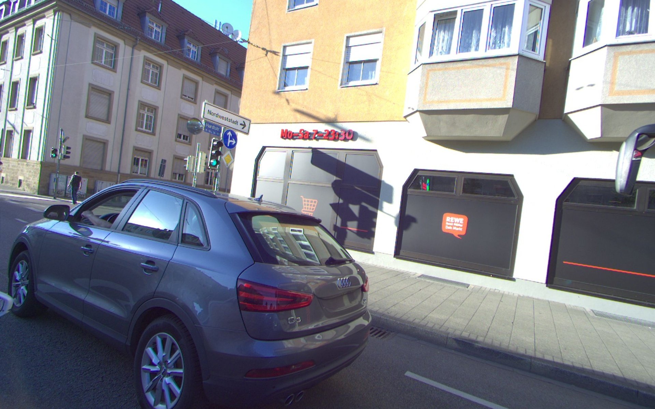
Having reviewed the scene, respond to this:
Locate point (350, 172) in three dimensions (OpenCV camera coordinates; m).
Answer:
(0.66, -1.23, 10.40)

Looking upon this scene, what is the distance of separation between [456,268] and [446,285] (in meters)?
0.82

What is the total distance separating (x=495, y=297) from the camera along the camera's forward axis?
24.5 feet

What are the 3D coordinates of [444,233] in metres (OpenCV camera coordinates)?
(3.08, 0.52, 8.97)

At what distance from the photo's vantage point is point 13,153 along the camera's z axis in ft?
76.5

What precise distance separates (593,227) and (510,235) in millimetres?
1637

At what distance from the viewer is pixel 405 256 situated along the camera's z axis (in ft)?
31.0

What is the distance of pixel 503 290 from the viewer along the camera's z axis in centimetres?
816

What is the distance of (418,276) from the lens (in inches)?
347

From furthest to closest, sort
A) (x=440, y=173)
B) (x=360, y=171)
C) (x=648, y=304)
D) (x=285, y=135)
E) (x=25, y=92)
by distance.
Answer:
(x=25, y=92) > (x=285, y=135) > (x=360, y=171) > (x=440, y=173) > (x=648, y=304)

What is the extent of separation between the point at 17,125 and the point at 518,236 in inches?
1210

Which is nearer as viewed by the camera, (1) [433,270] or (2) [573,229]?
(2) [573,229]

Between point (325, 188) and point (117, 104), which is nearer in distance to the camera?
point (325, 188)

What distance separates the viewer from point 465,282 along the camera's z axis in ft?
28.2

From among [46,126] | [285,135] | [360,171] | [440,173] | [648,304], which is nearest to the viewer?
[648,304]

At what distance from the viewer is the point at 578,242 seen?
755 centimetres

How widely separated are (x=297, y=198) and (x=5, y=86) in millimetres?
27665

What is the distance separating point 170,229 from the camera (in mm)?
3087

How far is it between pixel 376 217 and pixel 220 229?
7888 millimetres

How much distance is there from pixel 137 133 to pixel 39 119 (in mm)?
5715

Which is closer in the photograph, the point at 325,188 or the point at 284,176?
the point at 325,188

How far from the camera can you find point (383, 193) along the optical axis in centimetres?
976

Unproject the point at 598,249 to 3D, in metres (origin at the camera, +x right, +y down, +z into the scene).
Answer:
(5.89, 0.75, 7.37)
